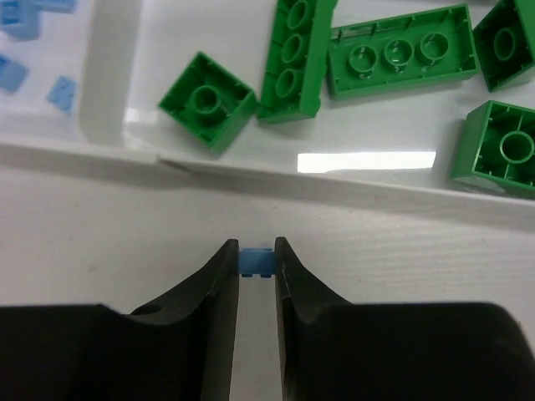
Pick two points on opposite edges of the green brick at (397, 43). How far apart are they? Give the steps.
Actual size ≈ 3.2 cm
Edges: (393, 18), (406, 88)
Apparent size = √((406 - 393)² + (88 - 18)²) = 71 px
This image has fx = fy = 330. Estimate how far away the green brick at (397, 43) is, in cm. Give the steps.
Distance = focal length · actual size / apparent size = 330 · 3.2 / 71 = 14.9 cm
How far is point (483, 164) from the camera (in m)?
0.14
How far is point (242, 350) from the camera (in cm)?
16.7
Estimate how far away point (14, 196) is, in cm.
18.4
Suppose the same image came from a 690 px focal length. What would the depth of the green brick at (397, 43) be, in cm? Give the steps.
Distance = focal length · actual size / apparent size = 690 · 3.2 / 71 = 31.1 cm
